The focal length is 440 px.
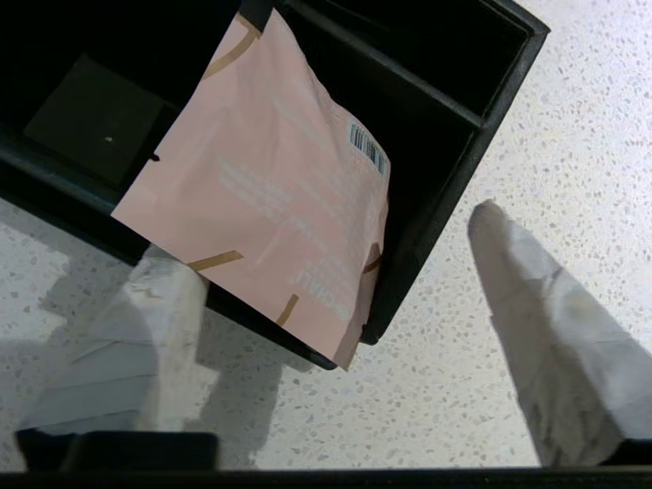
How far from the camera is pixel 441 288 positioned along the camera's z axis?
0.23 meters

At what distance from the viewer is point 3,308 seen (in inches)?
7.08

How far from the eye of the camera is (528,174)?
0.845 feet

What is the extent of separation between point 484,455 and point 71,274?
0.717 ft

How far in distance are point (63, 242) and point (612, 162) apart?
1.008 feet

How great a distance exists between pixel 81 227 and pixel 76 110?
56 mm

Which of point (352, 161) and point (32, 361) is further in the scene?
point (32, 361)

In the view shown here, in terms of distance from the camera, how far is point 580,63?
0.915 ft

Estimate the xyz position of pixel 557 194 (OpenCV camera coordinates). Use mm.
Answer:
(134, -29, 261)

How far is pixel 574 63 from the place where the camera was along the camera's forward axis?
0.911 feet

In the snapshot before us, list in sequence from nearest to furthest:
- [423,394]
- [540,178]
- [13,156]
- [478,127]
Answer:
1. [13,156]
2. [478,127]
3. [423,394]
4. [540,178]

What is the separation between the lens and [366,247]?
151 mm

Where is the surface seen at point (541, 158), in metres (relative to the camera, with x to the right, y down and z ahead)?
(0.126, -0.050, 0.262)

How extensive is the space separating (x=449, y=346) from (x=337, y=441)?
7.4 cm

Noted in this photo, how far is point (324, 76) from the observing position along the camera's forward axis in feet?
0.54

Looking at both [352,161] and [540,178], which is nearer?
[352,161]

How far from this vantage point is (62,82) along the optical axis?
0.19m

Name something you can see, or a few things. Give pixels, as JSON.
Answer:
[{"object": "pale-pink sachet", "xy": [277, 189]}]
